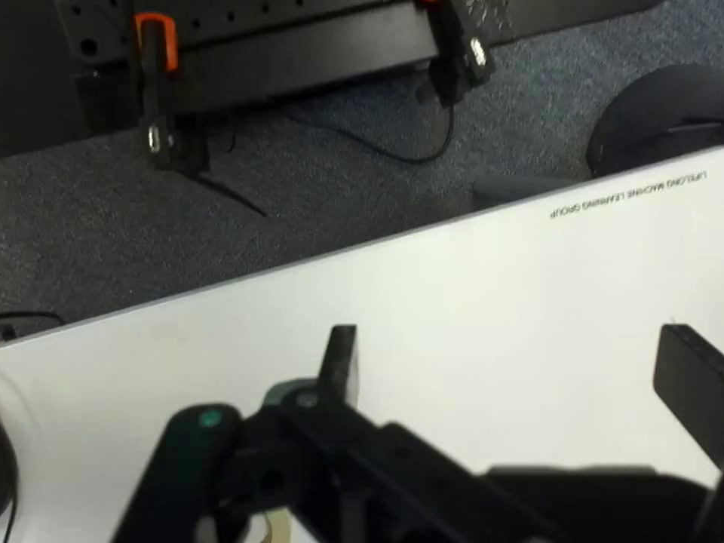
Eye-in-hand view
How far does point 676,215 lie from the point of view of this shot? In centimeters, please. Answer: 52.1
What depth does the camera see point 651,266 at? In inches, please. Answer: 20.9
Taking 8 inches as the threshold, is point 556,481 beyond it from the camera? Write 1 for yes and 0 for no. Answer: 0
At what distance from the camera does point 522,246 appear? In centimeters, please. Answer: 51.9
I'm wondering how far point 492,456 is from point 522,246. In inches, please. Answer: 8.7
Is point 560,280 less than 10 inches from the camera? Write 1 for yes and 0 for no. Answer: 0
